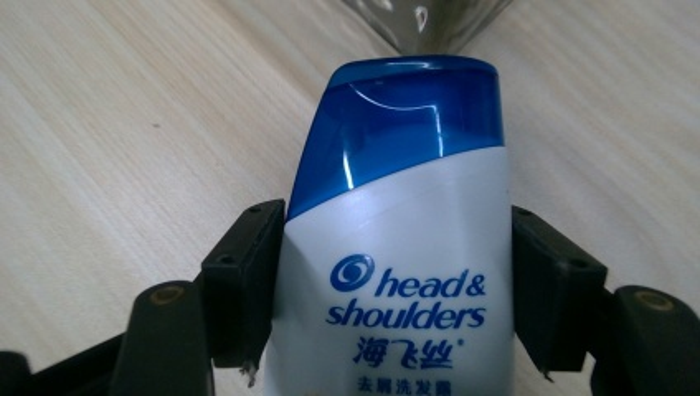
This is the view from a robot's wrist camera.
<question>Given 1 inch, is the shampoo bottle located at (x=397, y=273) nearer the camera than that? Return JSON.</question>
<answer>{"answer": false}</answer>
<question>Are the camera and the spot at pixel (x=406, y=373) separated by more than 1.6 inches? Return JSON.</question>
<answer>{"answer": true}</answer>
